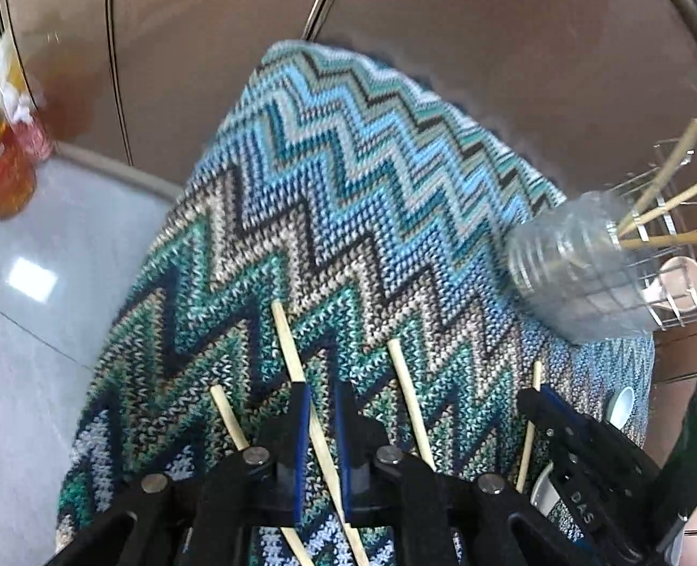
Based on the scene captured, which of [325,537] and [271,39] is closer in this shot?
[325,537]

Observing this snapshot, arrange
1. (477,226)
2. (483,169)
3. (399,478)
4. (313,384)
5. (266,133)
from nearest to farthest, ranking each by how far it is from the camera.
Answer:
(399,478) < (313,384) < (266,133) < (477,226) < (483,169)

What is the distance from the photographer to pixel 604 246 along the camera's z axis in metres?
0.153

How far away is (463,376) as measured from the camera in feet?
0.607

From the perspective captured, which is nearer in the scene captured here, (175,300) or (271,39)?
(175,300)

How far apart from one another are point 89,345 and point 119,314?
1.690 feet

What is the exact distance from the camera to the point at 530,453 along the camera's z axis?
0.191 m

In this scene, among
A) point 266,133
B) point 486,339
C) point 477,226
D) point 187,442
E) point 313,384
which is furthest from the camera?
point 477,226

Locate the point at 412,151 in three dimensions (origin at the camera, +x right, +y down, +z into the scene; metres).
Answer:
(0.048, -0.096, 0.226)

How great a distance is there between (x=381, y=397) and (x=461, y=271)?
0.099 m

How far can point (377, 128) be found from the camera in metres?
0.219

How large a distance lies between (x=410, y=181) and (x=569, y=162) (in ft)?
0.730

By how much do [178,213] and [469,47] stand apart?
269 mm

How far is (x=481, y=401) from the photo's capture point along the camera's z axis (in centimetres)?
18.6

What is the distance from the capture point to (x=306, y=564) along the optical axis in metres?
0.117

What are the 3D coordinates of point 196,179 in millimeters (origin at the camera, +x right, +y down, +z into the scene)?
(-76, -54, 149)

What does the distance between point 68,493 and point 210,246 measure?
0.138 meters

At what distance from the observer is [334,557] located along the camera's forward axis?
124 mm

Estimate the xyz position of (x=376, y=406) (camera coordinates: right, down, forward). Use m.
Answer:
(0.015, 0.062, 0.159)

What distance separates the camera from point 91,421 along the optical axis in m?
0.101

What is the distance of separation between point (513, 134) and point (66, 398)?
783mm

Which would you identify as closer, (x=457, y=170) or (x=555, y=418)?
(x=555, y=418)

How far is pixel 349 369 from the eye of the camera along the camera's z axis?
0.158 m
